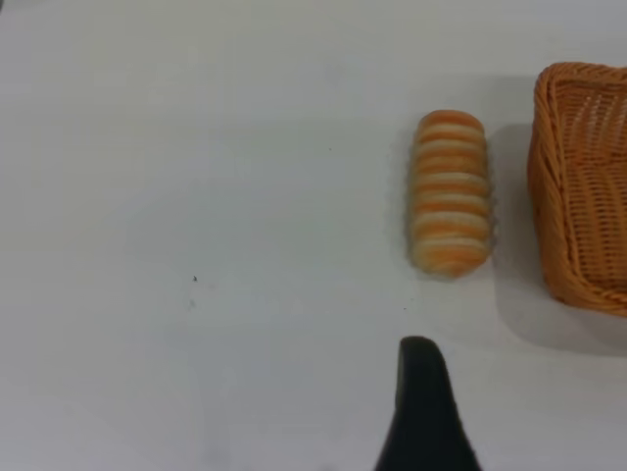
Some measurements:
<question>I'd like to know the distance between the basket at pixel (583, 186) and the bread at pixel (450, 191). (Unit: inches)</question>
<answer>~4.6 in.</answer>
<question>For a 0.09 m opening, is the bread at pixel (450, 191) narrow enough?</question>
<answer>Yep.</answer>
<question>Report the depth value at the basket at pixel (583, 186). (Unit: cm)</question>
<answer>~49.5 cm.</answer>
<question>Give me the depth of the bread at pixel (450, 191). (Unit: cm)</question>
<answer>~47.2 cm.</answer>
